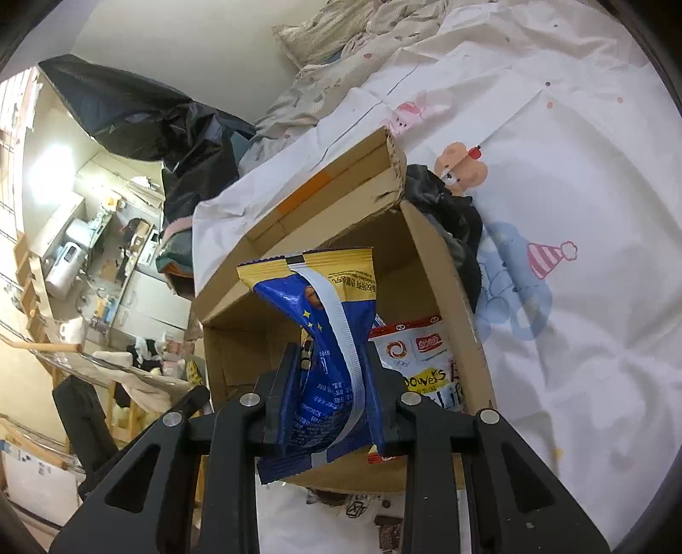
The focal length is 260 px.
### Camera-to-white-red packet at (419, 362) range? [mm]
187

### Between pixel (106, 281) and pixel (228, 89), what's closest to the camera?
pixel (228, 89)

### i need the depth for pixel (171, 434)
[mm]
58

### If I drew a straight line from pixel (171, 434) to the white-red packet at (419, 362), how long would it be? [mm]
174

### Pixel (356, 91) vs pixel (471, 236), which is nearer the lens?
pixel (471, 236)

### Roughly how far is pixel (492, 253) from pixel (471, 236) in the actual scene? [mm]
29

